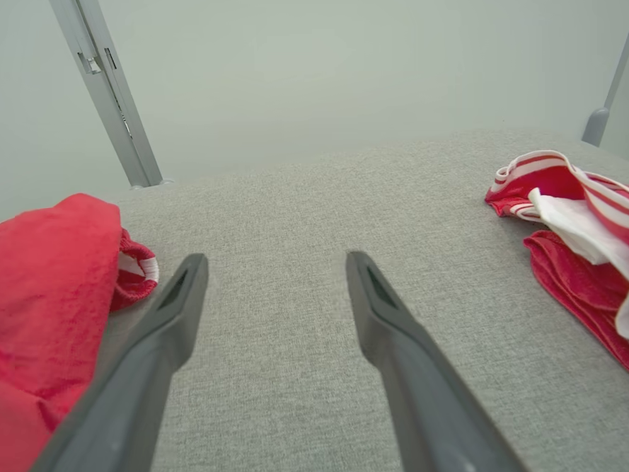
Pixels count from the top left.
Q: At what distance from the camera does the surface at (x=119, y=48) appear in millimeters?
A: 559 mm
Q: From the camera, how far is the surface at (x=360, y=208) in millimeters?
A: 318 mm
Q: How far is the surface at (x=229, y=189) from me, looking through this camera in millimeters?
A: 378 mm
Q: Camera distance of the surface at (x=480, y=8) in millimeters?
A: 647 mm
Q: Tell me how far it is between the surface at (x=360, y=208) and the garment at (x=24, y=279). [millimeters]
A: 251 mm
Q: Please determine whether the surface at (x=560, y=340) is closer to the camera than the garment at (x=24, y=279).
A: Nope
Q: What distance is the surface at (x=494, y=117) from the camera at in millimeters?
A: 776 mm
